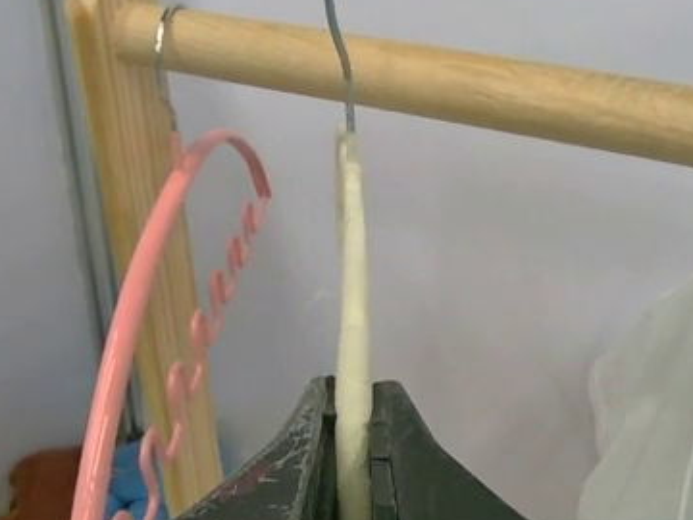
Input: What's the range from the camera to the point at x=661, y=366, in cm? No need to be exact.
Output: 45cm
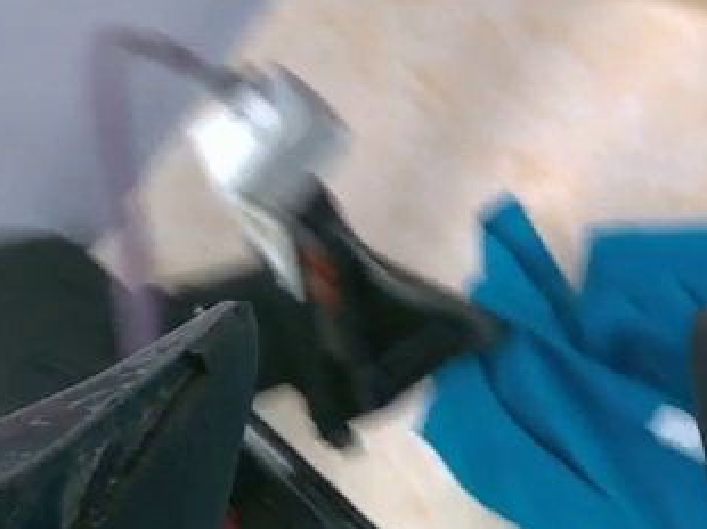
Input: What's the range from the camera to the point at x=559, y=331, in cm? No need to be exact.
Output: 51cm
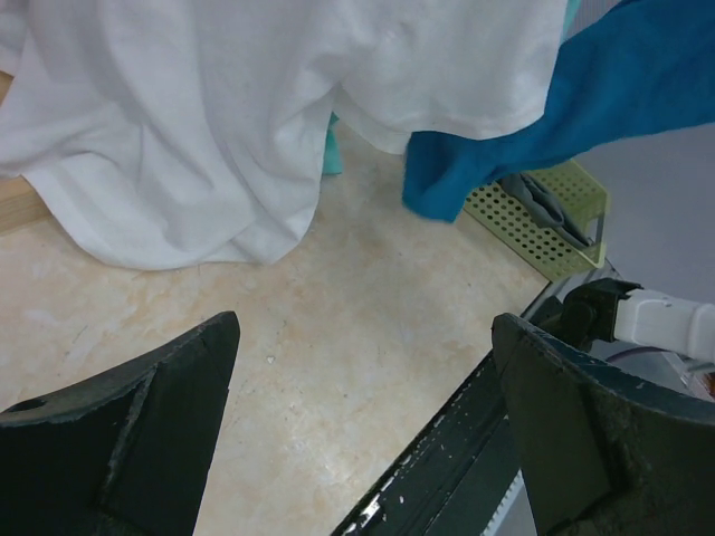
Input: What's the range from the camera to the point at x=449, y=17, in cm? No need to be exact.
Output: 27cm
